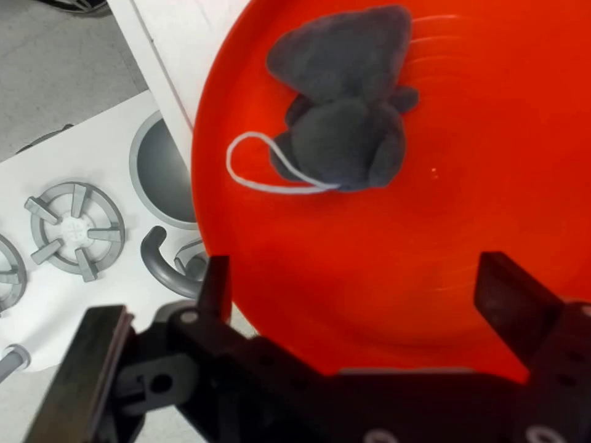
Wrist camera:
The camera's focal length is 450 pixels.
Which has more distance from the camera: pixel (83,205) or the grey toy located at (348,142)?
pixel (83,205)
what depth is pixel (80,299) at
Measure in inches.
approximately 25.0 in
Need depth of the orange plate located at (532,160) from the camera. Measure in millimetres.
approximately 176 mm
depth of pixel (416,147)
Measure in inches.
approximately 7.1 in
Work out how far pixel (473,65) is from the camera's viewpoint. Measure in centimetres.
approximately 17.0 cm
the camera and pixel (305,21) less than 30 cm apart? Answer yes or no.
yes
